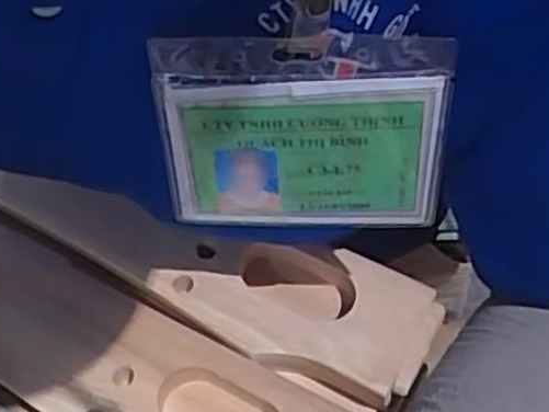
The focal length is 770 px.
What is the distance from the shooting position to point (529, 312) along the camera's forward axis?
333 millimetres

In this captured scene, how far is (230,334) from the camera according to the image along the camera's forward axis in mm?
359

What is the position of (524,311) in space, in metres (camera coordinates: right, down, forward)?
(0.108, 0.046, 0.334)

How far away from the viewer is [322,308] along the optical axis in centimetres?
38.9

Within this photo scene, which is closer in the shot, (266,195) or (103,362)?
(266,195)

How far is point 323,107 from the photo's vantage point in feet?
0.871

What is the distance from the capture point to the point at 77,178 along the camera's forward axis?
33.0 centimetres

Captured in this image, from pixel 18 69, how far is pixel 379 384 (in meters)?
0.203

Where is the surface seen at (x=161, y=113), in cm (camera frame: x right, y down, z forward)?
(-4.0, -3.3, 27.2)

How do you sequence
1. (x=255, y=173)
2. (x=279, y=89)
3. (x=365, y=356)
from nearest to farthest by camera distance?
(x=279, y=89)
(x=255, y=173)
(x=365, y=356)

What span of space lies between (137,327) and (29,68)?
5.37 inches

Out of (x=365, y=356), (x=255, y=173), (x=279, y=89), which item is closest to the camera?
(x=279, y=89)

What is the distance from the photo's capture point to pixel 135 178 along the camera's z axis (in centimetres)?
31.6

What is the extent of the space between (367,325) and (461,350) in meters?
0.045

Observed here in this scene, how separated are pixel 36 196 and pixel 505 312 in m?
0.239

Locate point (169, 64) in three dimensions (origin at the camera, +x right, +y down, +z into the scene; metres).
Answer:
(-0.036, -0.048, 0.257)

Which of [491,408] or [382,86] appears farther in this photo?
[491,408]

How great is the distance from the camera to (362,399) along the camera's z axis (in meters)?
0.365

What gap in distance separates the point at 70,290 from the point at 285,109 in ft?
0.554

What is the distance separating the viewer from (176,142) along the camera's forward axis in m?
0.279

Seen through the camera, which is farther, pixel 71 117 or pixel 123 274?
pixel 123 274

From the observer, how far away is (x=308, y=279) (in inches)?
15.57

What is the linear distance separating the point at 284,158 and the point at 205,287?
0.374ft
